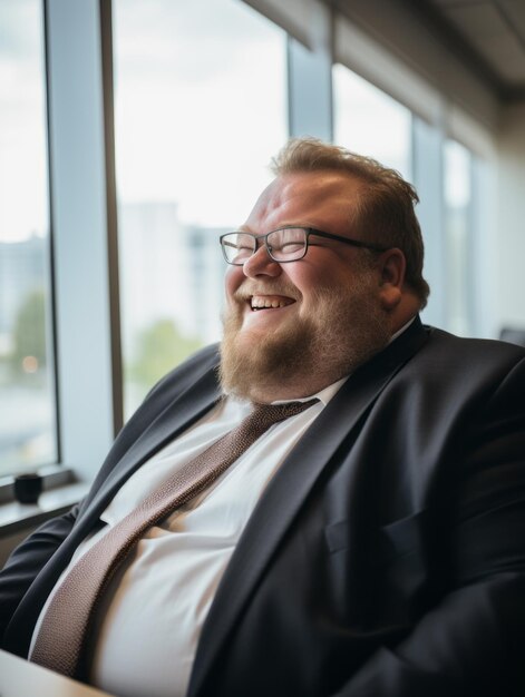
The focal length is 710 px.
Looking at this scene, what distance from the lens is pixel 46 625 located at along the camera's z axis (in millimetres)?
1311

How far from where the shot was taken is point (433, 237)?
5.64 metres

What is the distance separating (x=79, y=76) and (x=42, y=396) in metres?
1.03

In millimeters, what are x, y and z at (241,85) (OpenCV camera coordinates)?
(-101, -1259, 3414)

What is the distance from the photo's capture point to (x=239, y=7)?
3188 millimetres

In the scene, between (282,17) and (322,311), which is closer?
(322,311)

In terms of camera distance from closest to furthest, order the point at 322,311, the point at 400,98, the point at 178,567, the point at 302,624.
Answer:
the point at 302,624, the point at 178,567, the point at 322,311, the point at 400,98

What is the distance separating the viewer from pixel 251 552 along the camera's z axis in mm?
1172

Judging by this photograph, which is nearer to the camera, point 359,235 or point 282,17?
point 359,235

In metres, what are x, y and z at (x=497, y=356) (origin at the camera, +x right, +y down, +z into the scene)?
(0.42, 0.02, 1.29)

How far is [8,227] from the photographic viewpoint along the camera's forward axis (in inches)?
87.3

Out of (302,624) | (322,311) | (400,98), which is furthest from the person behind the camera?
(400,98)

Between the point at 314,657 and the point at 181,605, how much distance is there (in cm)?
26

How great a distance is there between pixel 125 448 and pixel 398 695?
908 millimetres

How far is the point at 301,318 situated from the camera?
1538 mm

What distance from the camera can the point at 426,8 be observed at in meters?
4.64

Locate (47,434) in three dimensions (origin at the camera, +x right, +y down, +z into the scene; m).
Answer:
(-0.72, 0.29, 2.39)

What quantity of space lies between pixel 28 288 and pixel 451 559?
164 cm

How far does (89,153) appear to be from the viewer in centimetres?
221

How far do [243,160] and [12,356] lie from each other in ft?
5.36

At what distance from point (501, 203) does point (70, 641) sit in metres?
7.00

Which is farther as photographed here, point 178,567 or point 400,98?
point 400,98

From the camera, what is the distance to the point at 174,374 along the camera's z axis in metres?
1.81
